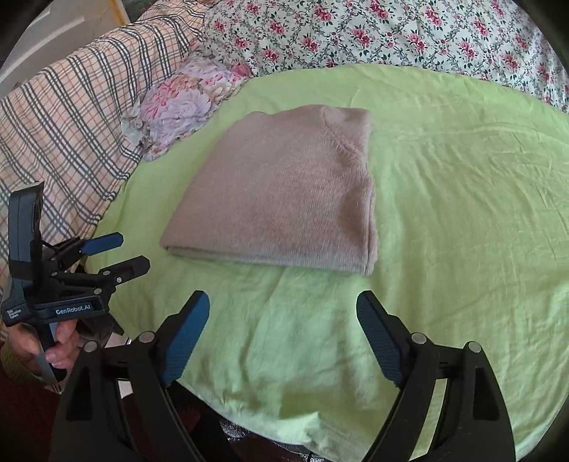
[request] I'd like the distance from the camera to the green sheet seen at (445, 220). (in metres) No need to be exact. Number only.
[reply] 0.18
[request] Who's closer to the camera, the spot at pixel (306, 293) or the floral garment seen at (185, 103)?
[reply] spot at pixel (306, 293)
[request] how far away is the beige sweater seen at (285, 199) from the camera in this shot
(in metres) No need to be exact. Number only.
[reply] 0.20
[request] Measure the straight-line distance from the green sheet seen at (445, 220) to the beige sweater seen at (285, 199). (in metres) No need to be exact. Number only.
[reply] 0.16
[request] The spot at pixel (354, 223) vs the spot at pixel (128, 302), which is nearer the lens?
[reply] spot at pixel (354, 223)
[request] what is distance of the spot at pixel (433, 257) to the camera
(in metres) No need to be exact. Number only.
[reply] 0.16
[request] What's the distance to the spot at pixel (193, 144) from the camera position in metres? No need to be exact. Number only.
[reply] 0.46
